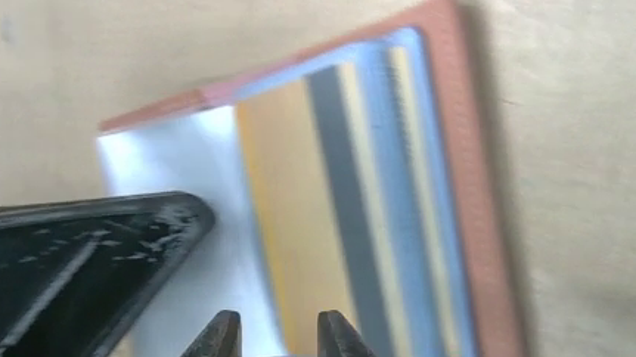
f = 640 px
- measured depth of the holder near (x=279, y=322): 0.231m
